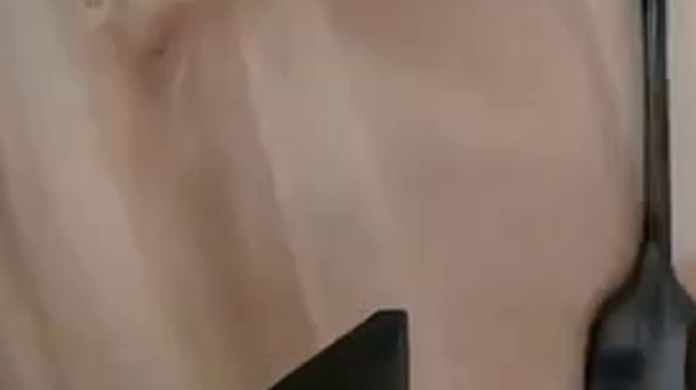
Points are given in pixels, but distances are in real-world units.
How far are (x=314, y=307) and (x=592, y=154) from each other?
6.3 centimetres

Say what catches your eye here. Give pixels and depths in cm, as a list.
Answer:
- dark metal fork (646, 365): 16.0 cm

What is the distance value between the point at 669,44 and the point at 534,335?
65 mm

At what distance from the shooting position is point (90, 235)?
16.3cm

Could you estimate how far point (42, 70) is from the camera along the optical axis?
165 millimetres

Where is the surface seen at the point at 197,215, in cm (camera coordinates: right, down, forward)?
(-2.8, 0.4, 16.3)

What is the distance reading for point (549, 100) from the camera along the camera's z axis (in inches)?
6.42

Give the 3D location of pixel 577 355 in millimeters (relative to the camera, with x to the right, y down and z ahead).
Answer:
(46, 32, 161)

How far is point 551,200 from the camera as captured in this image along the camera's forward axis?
162mm

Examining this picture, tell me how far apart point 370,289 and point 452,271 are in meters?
0.016

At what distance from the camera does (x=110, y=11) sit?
6.51 inches

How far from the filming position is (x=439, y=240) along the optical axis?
0.162 m

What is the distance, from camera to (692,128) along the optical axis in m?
0.162

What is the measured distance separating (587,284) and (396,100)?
5.3 centimetres

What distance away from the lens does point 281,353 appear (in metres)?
0.162
